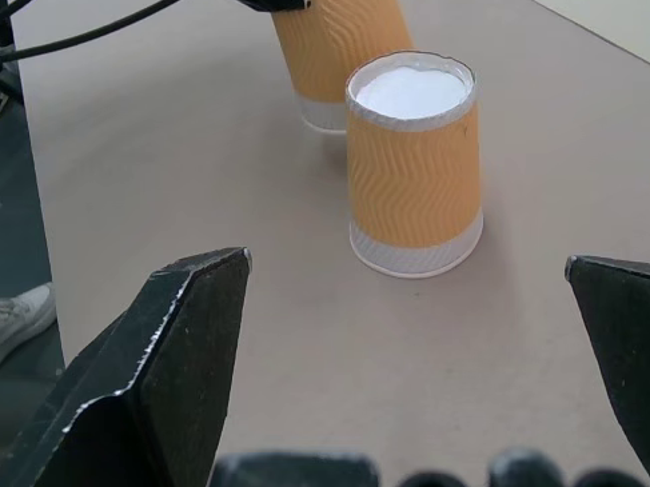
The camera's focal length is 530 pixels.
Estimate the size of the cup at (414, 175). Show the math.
Actual span ≈ 10.7 cm
Opposite edges: (411, 52), (417, 276)
Span in pixels = sqrt((417 - 411)^2 + (276 - 52)^2) = 224 px
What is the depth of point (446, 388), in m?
0.227
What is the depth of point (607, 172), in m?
0.308
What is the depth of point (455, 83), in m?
0.225
